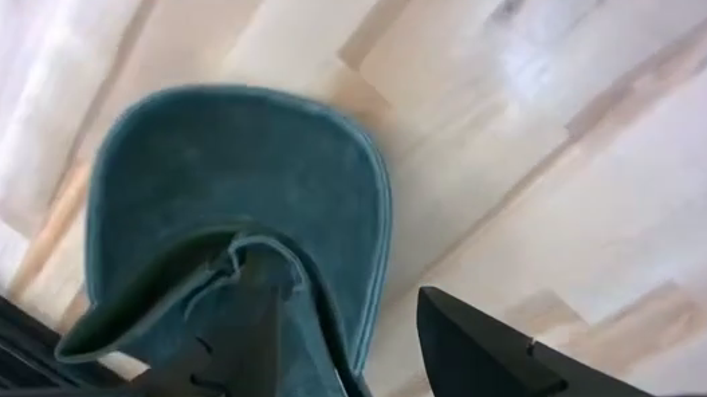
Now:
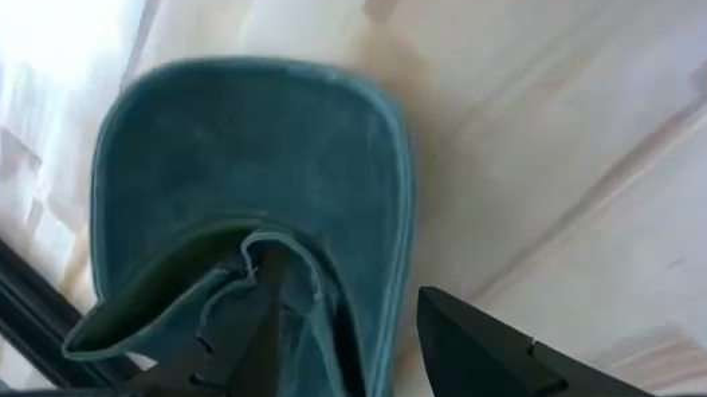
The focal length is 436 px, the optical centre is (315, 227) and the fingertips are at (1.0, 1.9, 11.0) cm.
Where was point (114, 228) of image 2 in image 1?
[107, 239]
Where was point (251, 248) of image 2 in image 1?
[238, 250]
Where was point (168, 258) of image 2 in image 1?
[156, 261]
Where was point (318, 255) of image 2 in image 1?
[299, 253]
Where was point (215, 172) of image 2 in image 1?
[203, 185]
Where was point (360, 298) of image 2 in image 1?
[341, 289]
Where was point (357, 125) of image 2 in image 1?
[336, 149]
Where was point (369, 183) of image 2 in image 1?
[346, 196]
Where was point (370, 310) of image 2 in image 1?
[351, 298]
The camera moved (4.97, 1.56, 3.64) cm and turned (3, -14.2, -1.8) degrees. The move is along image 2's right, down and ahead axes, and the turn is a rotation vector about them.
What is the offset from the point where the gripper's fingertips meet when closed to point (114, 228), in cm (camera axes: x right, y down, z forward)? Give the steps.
In image 1: (107, 239)
Lens distortion: small
Without the rotation = (107, 239) rotated by (-3, 14.2, 1.8) degrees = (227, 256)
Disparity in x = 227 - 114 = 113 px
Pixels from centre = 227 - 315 = -88 px
Depth = (focal length * move right - pixels from centre * move ahead) / disparity = (436 * 4.97 - (-88) * 3.64) / 113 = (2166.92 - (-320.32)) / 113 = 2487.24 / 113 = 22.0 cm
Right of the camera = (x - centre x) * depth / focal length = (114 - 315) * 22.0 / 436 = -10.1 cm
Down from the camera = (y - centre y) * depth / focal length = (228 - 227) * 22.0 / 436 = 0.1 cm
From the fingertips = (right, down, depth) - fingertips = (-10.1, 0.1, 22.0) - (1.0, 1.9, 11.0) = (-11.1, -1.8, 11.0) cm
Would the fingertips close on that exact spot? no
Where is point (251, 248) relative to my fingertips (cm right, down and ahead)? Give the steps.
In image 1: (238, 250)
Lens distortion: small
Without the rotation = (238, 250) rotated by (-3, 14.2, 1.8) degrees = (346, 272)
Disparity in x = 346 - 251 = 95 px
Pixels from centre = 346 - 315 = 31 px
Depth = (focal length * move right - pixels from centre * move ahead) / disparity = (436 * 4.97 - 31 * 3.64) / 95 = (2166.92 - 112.84) / 95 = 2054.08 / 95 = 21.6 cm
Right of the camera = (x - centre x) * depth / focal length = (251 - 315) * 21.6 / 436 = -3.2 cm
Down from the camera = (y - centre y) * depth / focal length = (248 - 227) * 21.6 / 436 = 1.0 cm
From the fingertips = (right, down, depth) - fingertips = (-3.2, 1.0, 21.6) - (1.0, 1.9, 11.0) = (-4.2, -0.9, 10.6) cm
Would the fingertips close on that exact spot? no
